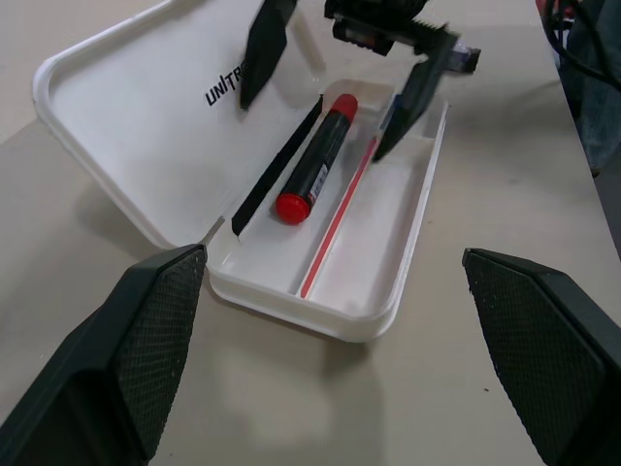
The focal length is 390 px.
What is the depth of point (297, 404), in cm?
13.9
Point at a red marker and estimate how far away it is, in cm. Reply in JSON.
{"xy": [298, 196], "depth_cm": 20.3}
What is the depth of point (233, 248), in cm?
19.3
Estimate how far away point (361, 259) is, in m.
0.192
